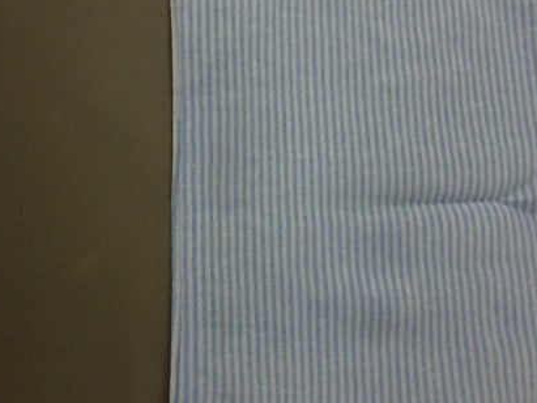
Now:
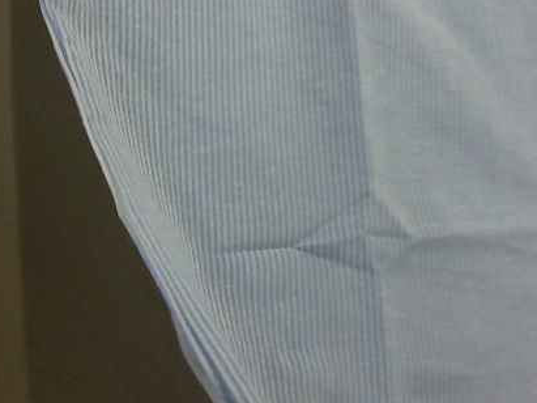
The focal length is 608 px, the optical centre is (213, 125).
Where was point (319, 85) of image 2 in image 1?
[529, 0]
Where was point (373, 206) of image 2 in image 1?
out of view
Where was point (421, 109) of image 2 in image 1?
out of view
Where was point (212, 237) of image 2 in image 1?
[400, 186]
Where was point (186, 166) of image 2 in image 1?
[364, 99]
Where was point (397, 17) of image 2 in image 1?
out of view
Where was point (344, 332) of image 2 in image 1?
out of view
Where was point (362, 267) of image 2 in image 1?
out of view
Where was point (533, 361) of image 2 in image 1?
out of view
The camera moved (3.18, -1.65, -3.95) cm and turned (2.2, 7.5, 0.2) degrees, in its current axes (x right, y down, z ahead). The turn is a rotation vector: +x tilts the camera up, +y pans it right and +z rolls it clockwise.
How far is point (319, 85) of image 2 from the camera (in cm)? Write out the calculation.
In image 1: (529, 0)
Lens distortion: small
Without the rotation = (529, 0) rotated by (-2.2, -7.5, -0.2) degrees = (432, 30)
Shift in x = 432 - 319 = 113 px
Pixels from centre = 432 - 213 = 219 px
Depth = (focal length × move right - pixels from centre × move ahead) / shift = (608 × 3.18 - 219 × (-3.95)) / 113 = (1933.44 - (-865.05)) / 113 = 2798.49 / 113 = 24.8 cm
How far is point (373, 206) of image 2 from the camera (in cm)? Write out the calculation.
In image 1: out of view, so can't triangulate
Estimated depth ≈ 23.9 cm
